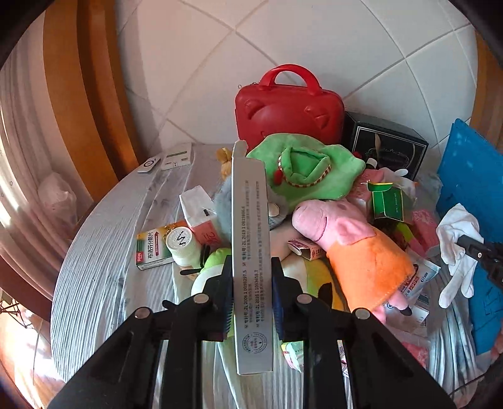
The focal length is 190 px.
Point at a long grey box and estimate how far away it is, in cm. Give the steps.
Position in the image: (250, 252)
Edges: (232, 258), (270, 256)
Span in pixels = √((270 - 232)² + (258 - 256)²) = 38 px
True span ≈ 2.1 cm
Depth = focal length × true span / span in pixels = 190 × 2.1 / 38 = 10.5 cm
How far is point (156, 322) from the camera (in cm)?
6.4
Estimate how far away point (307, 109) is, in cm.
40.0
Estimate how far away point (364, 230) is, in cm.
19.8
